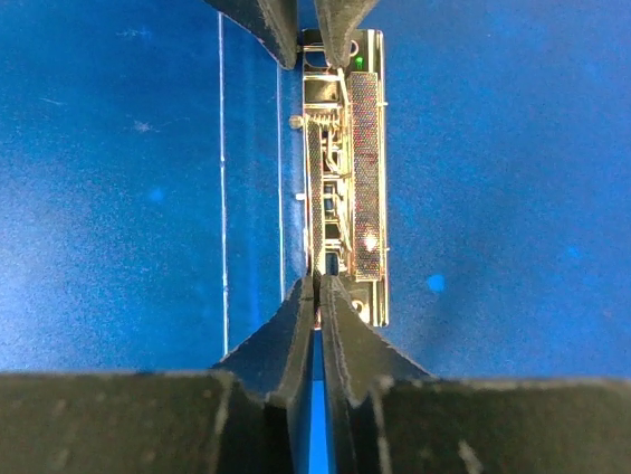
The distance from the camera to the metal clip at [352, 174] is 15.8 centimeters.
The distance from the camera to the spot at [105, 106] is 14.9 centimeters.
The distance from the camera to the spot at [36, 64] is 14.6 centimeters.
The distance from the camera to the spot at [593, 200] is 17.8 centimeters.
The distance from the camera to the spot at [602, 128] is 17.9 centimeters.
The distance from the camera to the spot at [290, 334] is 9.7 centimeters.
